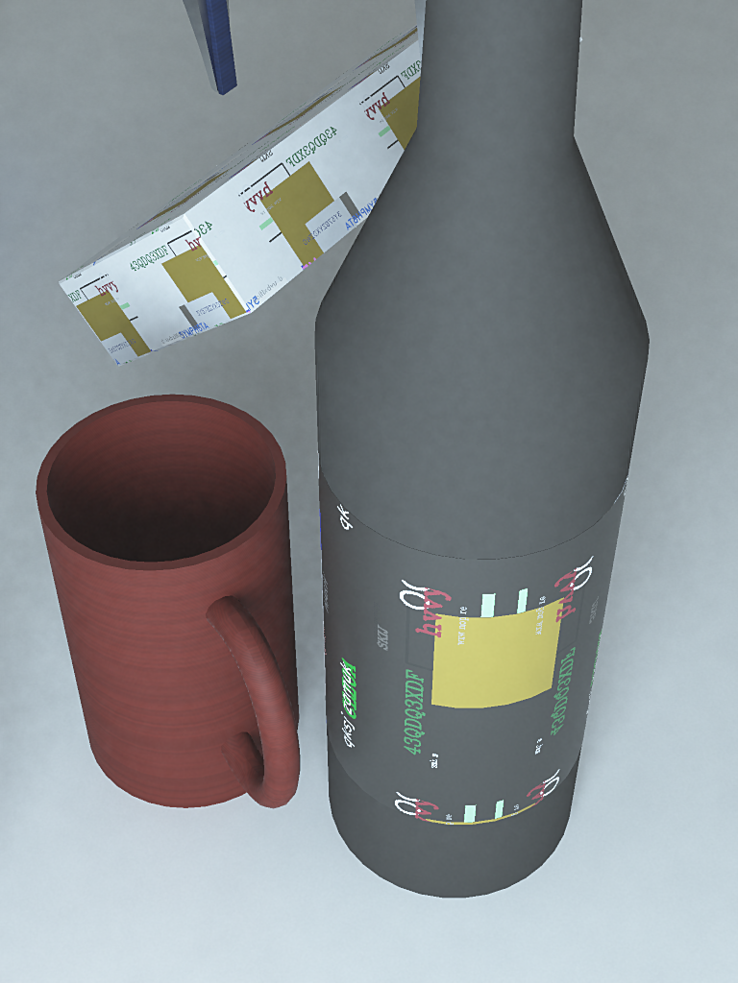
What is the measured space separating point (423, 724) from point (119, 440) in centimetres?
12.6

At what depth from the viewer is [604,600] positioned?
0.40 m

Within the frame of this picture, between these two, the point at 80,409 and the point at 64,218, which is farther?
the point at 64,218

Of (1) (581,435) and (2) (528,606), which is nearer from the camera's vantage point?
(1) (581,435)

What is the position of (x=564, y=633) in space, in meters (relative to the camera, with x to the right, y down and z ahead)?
(0.048, 0.035, 0.380)

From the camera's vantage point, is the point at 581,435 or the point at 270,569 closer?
the point at 581,435

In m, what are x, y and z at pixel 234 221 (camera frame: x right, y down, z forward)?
(-0.041, -0.083, 0.471)

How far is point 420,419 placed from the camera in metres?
0.32

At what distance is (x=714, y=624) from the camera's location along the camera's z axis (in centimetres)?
53.0

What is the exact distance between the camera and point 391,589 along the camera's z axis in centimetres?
36.5

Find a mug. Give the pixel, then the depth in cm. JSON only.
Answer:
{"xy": [182, 611], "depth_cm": 41.1}

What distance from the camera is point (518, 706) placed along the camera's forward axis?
39.2 centimetres

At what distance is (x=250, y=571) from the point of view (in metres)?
0.41

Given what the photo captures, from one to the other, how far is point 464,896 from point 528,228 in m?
0.23

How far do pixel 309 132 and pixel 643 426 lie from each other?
0.618 ft

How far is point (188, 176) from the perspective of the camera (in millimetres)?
720

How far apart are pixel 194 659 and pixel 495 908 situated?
11.8 cm

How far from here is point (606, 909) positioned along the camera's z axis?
45.3cm
